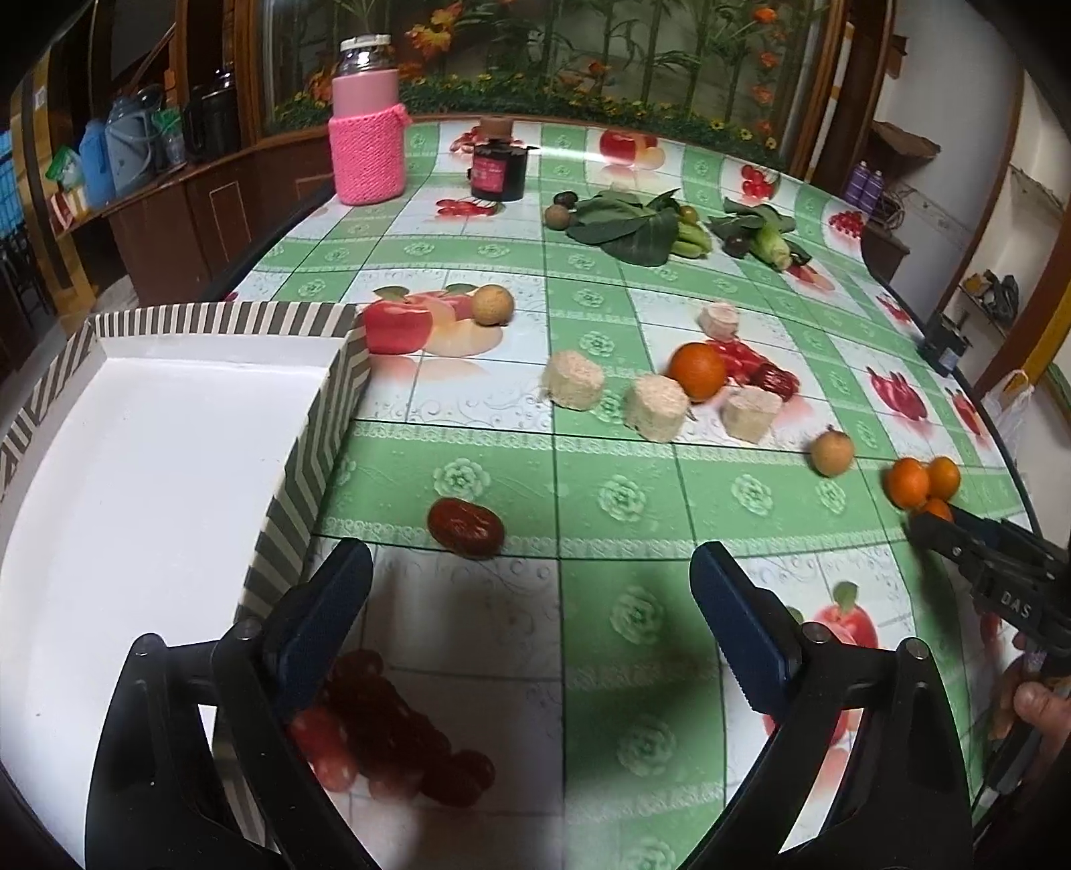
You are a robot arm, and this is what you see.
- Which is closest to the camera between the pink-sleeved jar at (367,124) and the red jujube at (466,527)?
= red jujube
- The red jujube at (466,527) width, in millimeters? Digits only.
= 19
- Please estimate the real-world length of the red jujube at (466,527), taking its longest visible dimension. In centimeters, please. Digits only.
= 2.8
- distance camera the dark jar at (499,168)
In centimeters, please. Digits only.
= 34.0
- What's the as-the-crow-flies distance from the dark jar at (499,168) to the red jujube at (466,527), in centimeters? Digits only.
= 35.7
